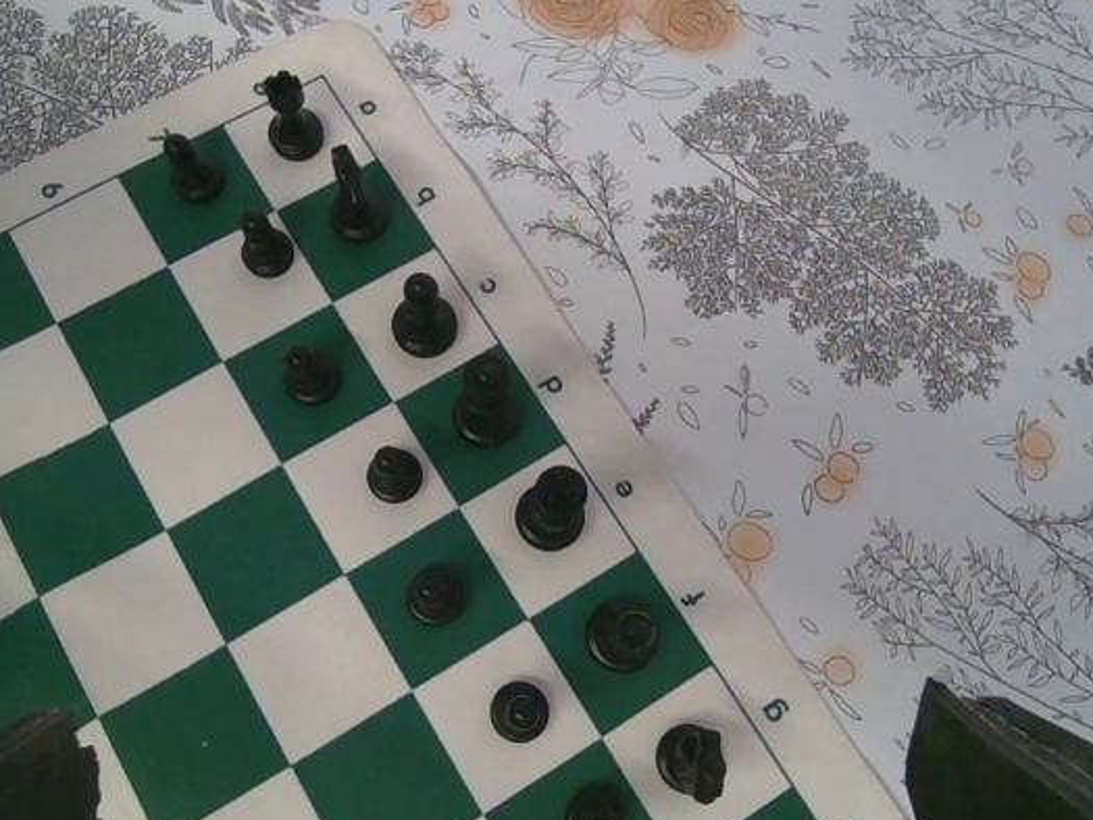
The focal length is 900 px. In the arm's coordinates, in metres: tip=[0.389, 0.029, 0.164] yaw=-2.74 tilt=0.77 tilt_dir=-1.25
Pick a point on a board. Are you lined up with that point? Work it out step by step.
Board: at (1, 506)
Going straight down, the gripper lands at: (485, 746)
Error right in the picture ≈ -0.138 m
Error up in the picture ≈ 0.064 m
Picture right, in the arm's axes = (cos(yaw), sin(yaw)) = (cos(-2.74), sin(-2.74)) = (-0.920, -0.391)
Picture up, in the arm's axes = (-sin(yaw), cos(yaw)) = (0.391, -0.920)
Move = error right · picture right + error up · picture up = -0.138 · (-0.920, -0.391) + 0.064 · (0.391, -0.920) = (0.152, -0.005) m
Target = tip + move = (0.389, 0.029) + (0.152, -0.005) = (0.541, 0.024) m
Length of the move = √(0.152² + (-0.005)²) = 0.152 m
Lined up (within 0.02 m)? 0.152 ≥ 0.02, so no
